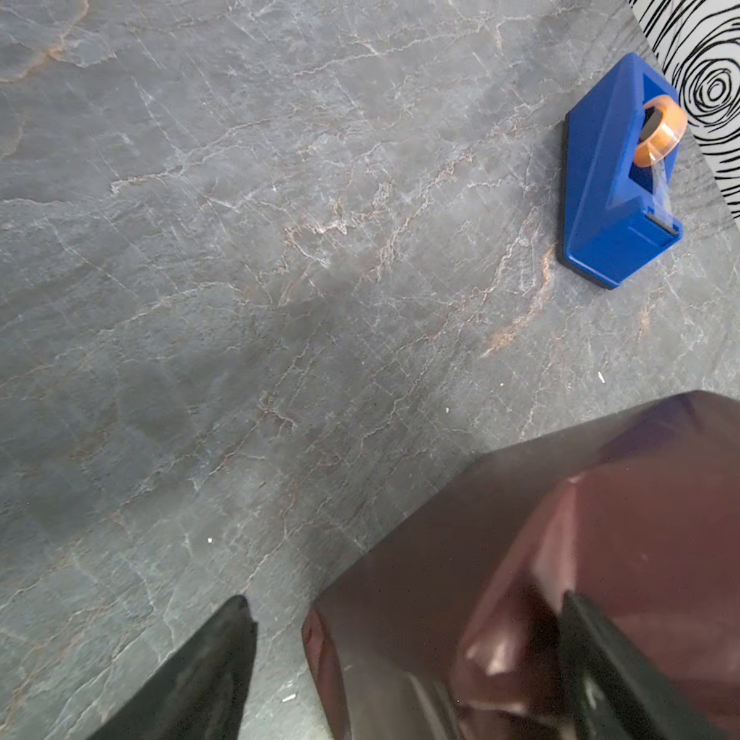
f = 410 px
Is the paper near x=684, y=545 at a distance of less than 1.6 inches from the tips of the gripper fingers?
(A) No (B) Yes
(A) No

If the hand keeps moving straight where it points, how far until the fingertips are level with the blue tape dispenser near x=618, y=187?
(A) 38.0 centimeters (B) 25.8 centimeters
(B) 25.8 centimeters

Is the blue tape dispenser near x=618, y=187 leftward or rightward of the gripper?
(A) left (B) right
(B) right

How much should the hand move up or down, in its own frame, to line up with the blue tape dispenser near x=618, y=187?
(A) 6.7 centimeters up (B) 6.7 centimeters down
(A) 6.7 centimeters up

